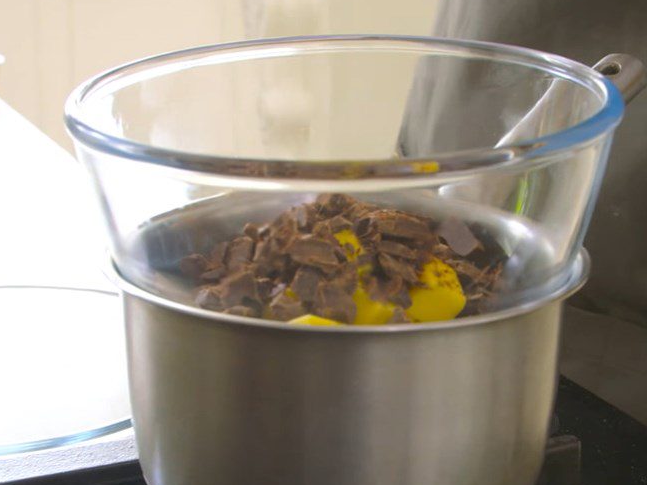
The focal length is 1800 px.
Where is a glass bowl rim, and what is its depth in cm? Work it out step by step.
Location: (344, 166)
Endpoints: (64, 118), (620, 110)
Apparent size = sqrt((620 - 64)^2 + (118 - 110)^2) = 556 px
Physical size ≈ 19.5 cm
Depth = focal length * physical size / apparent size = 1800 * 19.5 / 556 = 63.1 cm
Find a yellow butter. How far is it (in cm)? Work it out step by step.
Location: (436, 294)
Endpoints: (425, 322), (447, 264)
Apparent size = sqrt((447 - 425)^2 + (322 - 264)^2) = 62 px
Physical size ≈ 2.2 cm
Depth = focal length * physical size / apparent size = 1800 * 2.2 / 62 = 63.9 cm
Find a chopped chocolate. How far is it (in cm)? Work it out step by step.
Location: (334, 268)
Endpoints: (184, 271), (502, 250)
Apparent size = sqrt((502 - 184)^2 + (271 - 250)^2) = 319 px
Physical size ≈ 11.6 cm
Depth = focal length * physical size / apparent size = 1800 * 11.6 / 319 = 65.5 cm
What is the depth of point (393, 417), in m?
0.620
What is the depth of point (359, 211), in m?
0.665
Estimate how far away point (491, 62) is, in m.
0.772
